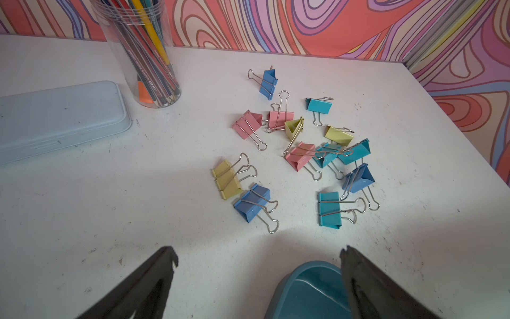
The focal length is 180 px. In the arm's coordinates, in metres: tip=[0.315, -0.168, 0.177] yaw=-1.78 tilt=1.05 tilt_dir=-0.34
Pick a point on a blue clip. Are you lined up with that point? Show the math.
Blue clip: at (252, 201)
Where the gripper would land if lowered vertically: (228, 270)
Gap right in the picture ~ 0.027 m
Gap up in the picture ~ 0.083 m
Picture right, in the arm's axes = (cos(yaw), sin(yaw)) = (cos(-1.78), sin(-1.78)) = (-0.208, -0.978)
Picture up, in the arm's axes = (-sin(yaw), cos(yaw)) = (0.978, -0.208)
Move = gap right * picture right + gap up * picture up = 0.027 * (-0.208, -0.978) + 0.083 * (0.978, -0.208) = (0.076, -0.044) m
Target = tip + move = (0.315, -0.168) + (0.076, -0.044) = (0.391, -0.212) m
Distance to move = sqrt(0.076**2 + (-0.044)**2) = 0.088 m
Lined up (within 0.02 m)? 0.088 >= 0.02, so no
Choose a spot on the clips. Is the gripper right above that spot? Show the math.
Clips: at (299, 159)
Where the gripper would land if lowered vertically: (228, 270)
Gap right in the picture ~ 0.110 m
Gap up in the picture ~ 0.154 m
Picture right, in the arm's axes = (cos(yaw), sin(yaw)) = (cos(-1.78), sin(-1.78)) = (-0.208, -0.978)
Picture up, in the arm's axes = (-sin(yaw), cos(yaw)) = (0.978, -0.208)
Move = gap right * picture right + gap up * picture up = 0.110 * (-0.208, -0.978) + 0.154 * (0.978, -0.208) = (0.128, -0.140) m
Target = tip + move = (0.315, -0.168) + (0.128, -0.140) = (0.443, -0.308) m
Distance to move = sqrt(0.128**2 + (-0.140)**2) = 0.190 m
Lined up (within 0.02 m)? 0.190 >= 0.02, so no
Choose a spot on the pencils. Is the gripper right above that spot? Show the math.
Pencils: at (145, 71)
Where the gripper would land if lowered vertically: (228, 270)
Gap right in the picture ~ -0.154 m
Gap up in the picture ~ 0.247 m
Picture right, in the arm's axes = (cos(yaw), sin(yaw)) = (cos(-1.78), sin(-1.78)) = (-0.208, -0.978)
Picture up, in the arm's axes = (-sin(yaw), cos(yaw)) = (0.978, -0.208)
Move = gap right * picture right + gap up * picture up = -0.154 * (-0.208, -0.978) + 0.247 * (0.978, -0.208) = (0.274, 0.099) m
Target = tip + move = (0.315, -0.168) + (0.274, 0.099) = (0.589, -0.069) m
Distance to move = sqrt(0.274**2 + 0.099**2) = 0.291 m
Lined up (within 0.02 m)? 0.291 >= 0.02, so no
